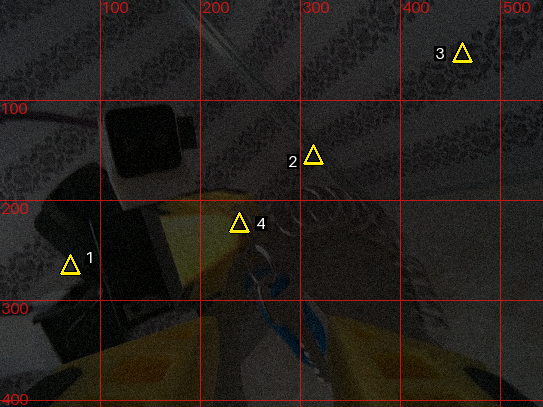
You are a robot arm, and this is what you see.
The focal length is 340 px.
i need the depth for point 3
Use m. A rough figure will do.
0.49 m
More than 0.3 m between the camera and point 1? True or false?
True
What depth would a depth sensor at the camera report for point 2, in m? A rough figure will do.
0.91 m
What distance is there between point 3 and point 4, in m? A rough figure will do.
0.51 m
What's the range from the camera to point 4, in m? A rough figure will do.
0.14 m
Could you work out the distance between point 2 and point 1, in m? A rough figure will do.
0.64 m
